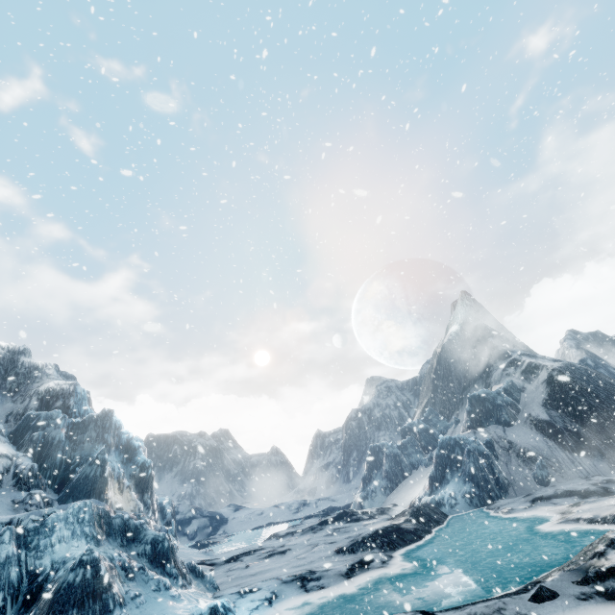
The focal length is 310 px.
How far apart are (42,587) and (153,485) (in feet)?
71.4

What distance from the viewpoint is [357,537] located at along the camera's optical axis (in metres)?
19.8

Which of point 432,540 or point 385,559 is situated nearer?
point 385,559

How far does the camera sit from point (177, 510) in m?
56.8

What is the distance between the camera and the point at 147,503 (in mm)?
29219

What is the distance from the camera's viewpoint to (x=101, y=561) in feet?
38.9

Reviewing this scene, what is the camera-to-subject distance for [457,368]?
179 ft

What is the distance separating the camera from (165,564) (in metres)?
14.6

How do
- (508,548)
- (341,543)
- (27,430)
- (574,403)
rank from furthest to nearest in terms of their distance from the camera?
1. (574,403)
2. (27,430)
3. (341,543)
4. (508,548)

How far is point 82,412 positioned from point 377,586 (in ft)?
107

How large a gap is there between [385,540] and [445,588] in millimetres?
7254

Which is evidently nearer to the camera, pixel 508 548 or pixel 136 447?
pixel 508 548

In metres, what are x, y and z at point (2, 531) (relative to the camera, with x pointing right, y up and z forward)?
(-12.26, -9.01, 12.35)

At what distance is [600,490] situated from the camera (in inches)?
768

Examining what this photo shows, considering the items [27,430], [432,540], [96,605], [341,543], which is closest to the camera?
[96,605]

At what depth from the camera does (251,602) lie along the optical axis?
42.8ft

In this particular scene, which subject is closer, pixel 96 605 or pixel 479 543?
pixel 96 605

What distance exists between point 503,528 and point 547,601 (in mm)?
12952

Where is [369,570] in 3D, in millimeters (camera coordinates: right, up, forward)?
(2932, -12433, 14547)

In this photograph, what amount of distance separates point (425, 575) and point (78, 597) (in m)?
13.3

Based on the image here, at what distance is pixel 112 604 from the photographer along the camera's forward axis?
11016 mm

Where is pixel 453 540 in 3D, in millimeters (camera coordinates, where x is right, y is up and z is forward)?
(8625, -13806, 18219)

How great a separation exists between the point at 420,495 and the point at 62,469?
3221cm
